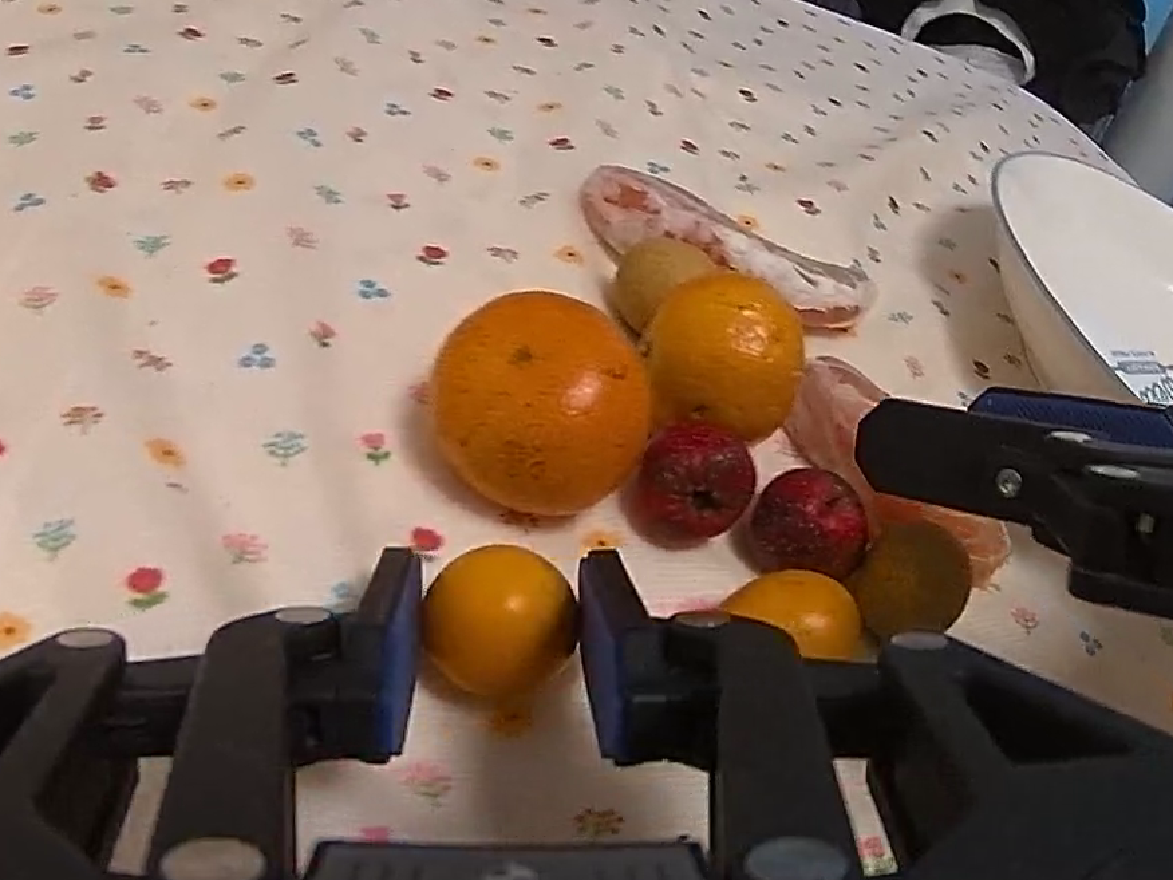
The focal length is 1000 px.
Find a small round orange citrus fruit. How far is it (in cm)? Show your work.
Location: (497, 624)
Endpoints: (444, 675), (552, 567)
Size in the image = sqrt((552 - 444)**2 + (675 - 567)**2) = 153 px
Actual size ~ 2.3 cm
Depth = focal length * actual size / size in the image = 1000 * 2.3 / 153 = 15.0 cm
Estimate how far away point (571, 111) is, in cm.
32.4
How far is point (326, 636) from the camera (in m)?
0.11
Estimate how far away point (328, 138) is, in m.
0.28
